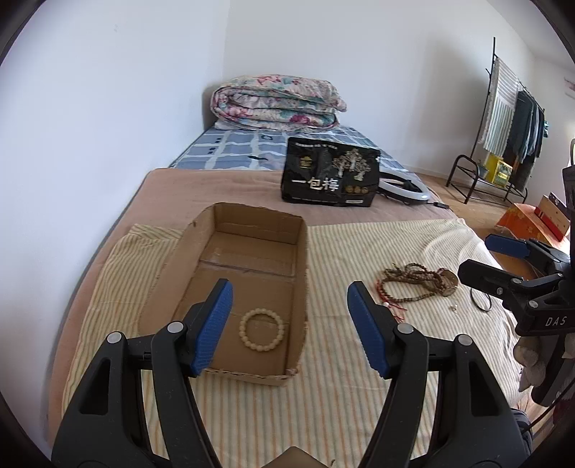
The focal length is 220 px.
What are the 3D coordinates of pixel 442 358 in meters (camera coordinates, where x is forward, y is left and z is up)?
(0.056, -0.057, -0.048)

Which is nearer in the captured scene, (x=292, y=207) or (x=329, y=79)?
(x=292, y=207)

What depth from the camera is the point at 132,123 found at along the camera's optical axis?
0.41m

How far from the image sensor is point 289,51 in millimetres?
1226

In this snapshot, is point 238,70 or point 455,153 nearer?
point 238,70

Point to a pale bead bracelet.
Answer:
(262,328)

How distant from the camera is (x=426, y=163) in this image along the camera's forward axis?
6.097 feet

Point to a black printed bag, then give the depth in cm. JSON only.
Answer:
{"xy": [331, 173], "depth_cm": 50.2}

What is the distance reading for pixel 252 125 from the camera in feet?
3.61

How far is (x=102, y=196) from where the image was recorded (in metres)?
0.34

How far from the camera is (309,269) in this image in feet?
1.18

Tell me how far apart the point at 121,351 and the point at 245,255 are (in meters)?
0.30

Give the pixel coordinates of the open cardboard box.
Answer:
[302, 252]

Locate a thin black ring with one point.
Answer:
(480, 301)

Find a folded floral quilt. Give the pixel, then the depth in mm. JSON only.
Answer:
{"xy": [277, 103], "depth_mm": 1061}

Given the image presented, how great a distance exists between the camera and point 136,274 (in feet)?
0.95

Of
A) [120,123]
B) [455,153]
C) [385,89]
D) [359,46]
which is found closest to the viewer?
[120,123]

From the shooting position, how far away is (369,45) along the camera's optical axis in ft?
3.91

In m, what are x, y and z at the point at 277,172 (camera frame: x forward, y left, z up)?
(0.647, 0.032, 0.163)

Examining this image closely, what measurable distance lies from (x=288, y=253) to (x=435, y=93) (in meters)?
2.11

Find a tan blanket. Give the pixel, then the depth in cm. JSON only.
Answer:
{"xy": [223, 187], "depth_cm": 54.6}

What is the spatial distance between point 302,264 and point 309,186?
0.25 m

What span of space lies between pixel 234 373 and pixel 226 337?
0.260 feet
